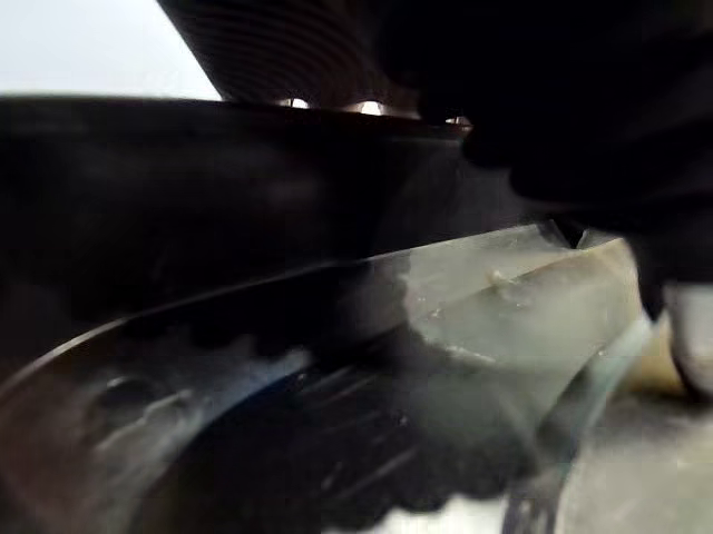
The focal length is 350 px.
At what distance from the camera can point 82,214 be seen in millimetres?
94

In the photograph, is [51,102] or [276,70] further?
[276,70]

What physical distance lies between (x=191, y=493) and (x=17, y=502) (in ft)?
0.175

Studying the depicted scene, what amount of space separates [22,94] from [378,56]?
0.080m

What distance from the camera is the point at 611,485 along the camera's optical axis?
0.535 feet

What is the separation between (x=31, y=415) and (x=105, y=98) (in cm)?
10.6

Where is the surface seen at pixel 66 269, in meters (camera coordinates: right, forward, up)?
(-0.084, 0.099, 0.005)

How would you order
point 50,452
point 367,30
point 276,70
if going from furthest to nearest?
point 276,70, point 50,452, point 367,30

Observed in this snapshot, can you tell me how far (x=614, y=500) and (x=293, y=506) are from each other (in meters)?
0.141

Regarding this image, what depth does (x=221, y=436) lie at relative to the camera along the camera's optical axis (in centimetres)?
14.7

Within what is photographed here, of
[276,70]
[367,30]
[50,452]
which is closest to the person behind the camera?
[367,30]

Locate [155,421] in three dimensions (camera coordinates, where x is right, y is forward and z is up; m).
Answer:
(-0.083, 0.140, -0.053)

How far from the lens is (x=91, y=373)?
0.129 metres

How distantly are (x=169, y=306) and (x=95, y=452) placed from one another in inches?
2.66

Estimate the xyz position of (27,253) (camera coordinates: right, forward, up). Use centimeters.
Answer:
(-8.8, 9.1, 0.9)

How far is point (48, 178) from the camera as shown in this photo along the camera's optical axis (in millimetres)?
86

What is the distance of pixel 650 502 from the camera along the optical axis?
156mm

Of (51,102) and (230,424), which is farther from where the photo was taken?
(230,424)

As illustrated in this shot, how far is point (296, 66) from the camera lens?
0.165 metres

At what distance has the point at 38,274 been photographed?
0.095 metres

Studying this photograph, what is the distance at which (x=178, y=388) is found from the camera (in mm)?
146

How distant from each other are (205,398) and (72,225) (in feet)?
0.291

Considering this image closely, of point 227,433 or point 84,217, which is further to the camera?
point 227,433
